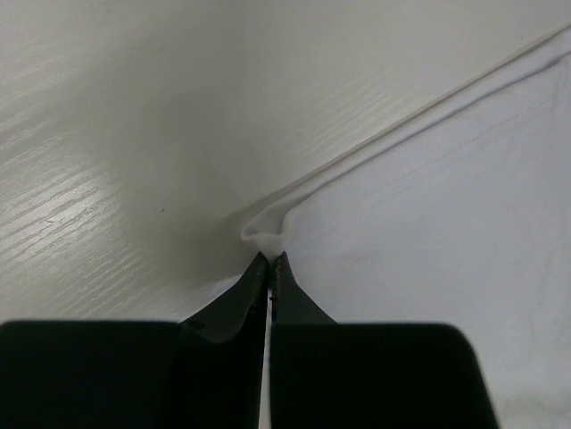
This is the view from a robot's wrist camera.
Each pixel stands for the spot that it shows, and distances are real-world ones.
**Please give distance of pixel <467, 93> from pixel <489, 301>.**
122 mm

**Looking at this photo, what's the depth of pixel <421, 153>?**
160 mm

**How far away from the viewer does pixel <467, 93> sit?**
158 mm

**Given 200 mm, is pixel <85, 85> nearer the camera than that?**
yep

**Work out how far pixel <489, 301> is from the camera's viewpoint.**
205 mm

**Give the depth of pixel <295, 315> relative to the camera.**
81 mm

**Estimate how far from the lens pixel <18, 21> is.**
103 mm

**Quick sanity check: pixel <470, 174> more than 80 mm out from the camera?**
yep

